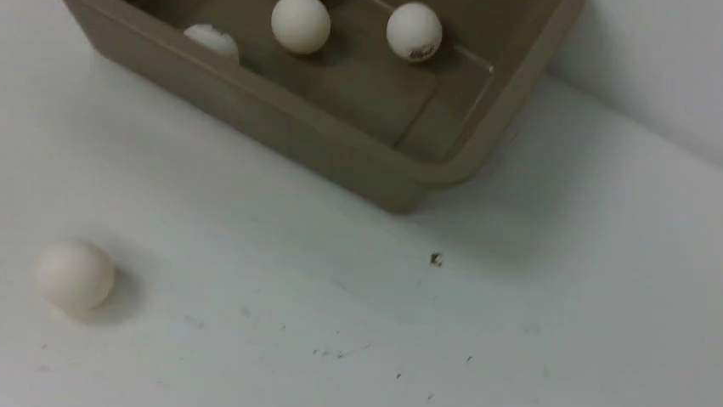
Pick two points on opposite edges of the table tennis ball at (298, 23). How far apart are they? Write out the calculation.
True size ≈ 4.0 cm
Opposite edges: (271, 23), (330, 23)
Size in the image = 330 − 271 = 59 px
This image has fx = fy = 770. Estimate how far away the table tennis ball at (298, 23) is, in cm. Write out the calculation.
Depth = focal length × true size ÷ size in the image = 770 × 4.0 ÷ 59 = 52.2 cm
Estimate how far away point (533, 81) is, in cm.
47.2
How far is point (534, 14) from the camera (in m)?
0.538
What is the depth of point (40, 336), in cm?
42.9
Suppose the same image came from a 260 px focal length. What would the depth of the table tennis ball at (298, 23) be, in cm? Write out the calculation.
Depth = focal length × true size ÷ size in the image = 260 × 4.0 ÷ 59 = 17.6 cm
